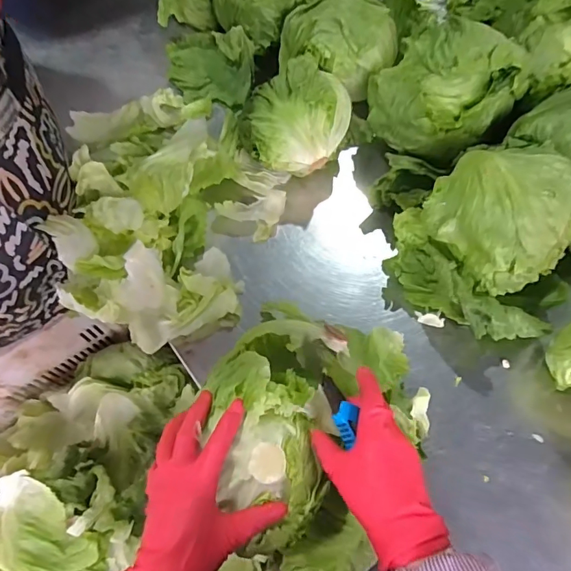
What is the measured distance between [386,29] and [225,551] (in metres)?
0.636

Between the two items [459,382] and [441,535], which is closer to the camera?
[441,535]

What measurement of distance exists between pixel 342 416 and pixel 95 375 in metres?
0.457

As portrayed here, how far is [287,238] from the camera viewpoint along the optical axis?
0.623 metres

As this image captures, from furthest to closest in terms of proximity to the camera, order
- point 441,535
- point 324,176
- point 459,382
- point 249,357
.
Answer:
point 324,176
point 459,382
point 249,357
point 441,535

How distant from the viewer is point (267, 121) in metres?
0.584

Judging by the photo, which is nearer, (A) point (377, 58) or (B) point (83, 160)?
(B) point (83, 160)

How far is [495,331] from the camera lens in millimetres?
509

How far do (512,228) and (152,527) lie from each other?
0.447 m

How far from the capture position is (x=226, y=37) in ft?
2.346

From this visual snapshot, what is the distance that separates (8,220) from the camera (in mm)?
474

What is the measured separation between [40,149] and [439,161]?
0.488m

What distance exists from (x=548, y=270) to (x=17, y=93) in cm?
59.8

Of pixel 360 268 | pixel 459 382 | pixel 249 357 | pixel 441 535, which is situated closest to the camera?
pixel 441 535

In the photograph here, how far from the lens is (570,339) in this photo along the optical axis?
0.507m

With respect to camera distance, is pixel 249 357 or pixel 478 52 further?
pixel 478 52

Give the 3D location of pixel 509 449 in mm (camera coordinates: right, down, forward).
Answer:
(245, 179, 512)

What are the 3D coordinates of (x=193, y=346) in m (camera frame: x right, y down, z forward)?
(-0.109, 0.072, 0.553)

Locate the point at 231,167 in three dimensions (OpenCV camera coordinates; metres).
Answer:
(-0.072, -0.160, 0.630)

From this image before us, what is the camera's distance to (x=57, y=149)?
541 millimetres

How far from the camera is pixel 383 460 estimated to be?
368 mm

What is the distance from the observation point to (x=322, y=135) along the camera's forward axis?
0.588m

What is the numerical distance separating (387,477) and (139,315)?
0.333 m
